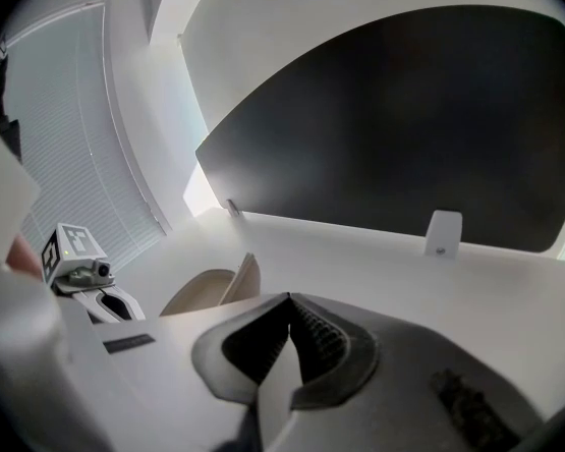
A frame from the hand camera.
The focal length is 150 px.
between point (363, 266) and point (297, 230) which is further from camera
point (297, 230)
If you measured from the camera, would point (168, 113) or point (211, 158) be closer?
point (211, 158)
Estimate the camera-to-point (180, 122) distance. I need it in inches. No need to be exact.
23 inches
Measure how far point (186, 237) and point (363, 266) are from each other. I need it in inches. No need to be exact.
23 inches
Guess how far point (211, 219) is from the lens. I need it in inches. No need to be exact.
24 inches
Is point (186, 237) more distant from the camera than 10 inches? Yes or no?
yes
